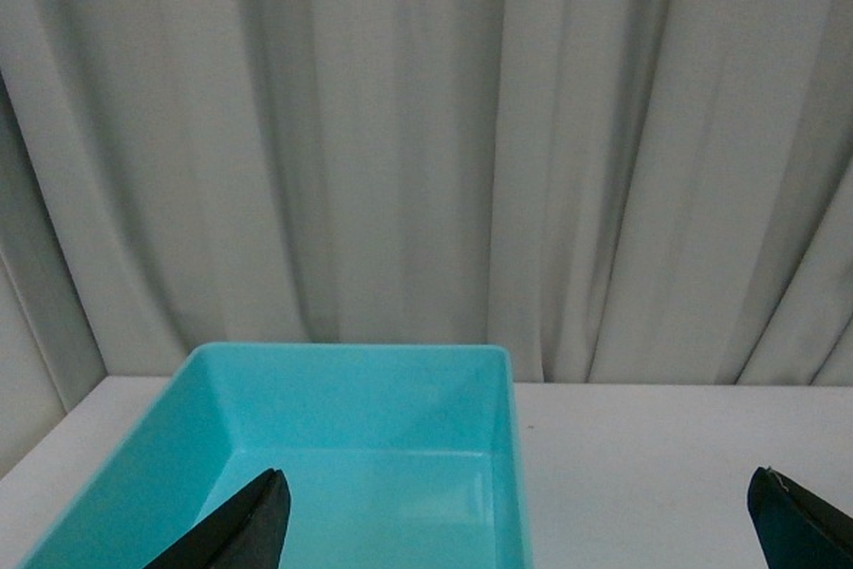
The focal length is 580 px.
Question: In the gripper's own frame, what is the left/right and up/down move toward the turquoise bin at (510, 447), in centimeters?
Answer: 2.2 centimeters right; 15.3 centimeters down.

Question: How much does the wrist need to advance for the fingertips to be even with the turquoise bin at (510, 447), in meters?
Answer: 0.194 meters.

